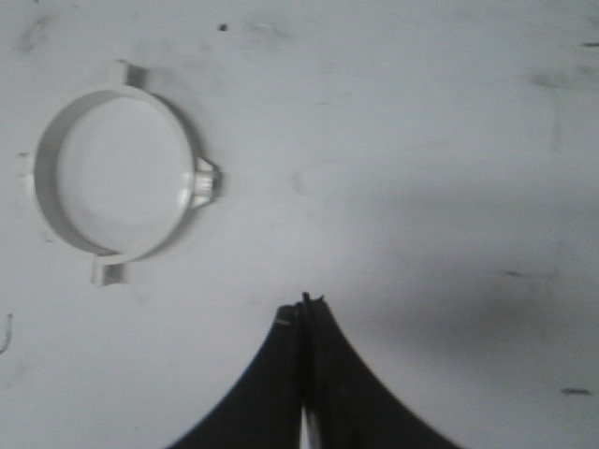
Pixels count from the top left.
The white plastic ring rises 2 centimetres from the tabletop.
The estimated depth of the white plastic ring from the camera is 31 centimetres.
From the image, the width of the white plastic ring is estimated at 12 centimetres.
